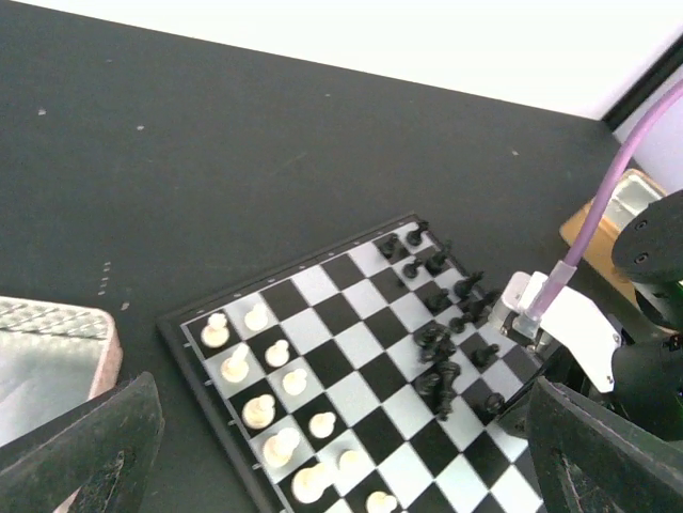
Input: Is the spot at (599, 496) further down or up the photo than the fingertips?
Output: In the photo, the spot at (599, 496) appears further down.
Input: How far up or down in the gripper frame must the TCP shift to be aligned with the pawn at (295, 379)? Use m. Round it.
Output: Move 0.13 m down.
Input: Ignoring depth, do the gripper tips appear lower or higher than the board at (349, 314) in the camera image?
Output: The gripper tips are lower in the camera image.
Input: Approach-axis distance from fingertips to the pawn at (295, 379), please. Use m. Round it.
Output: About 0.16 m.
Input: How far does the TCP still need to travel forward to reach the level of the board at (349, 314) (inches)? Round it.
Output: About 9 in along the axis.
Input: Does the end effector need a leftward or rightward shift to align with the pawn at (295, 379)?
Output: From what I can see, left.
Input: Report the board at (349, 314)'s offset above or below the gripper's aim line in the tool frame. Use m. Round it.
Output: Move 0.12 m down.
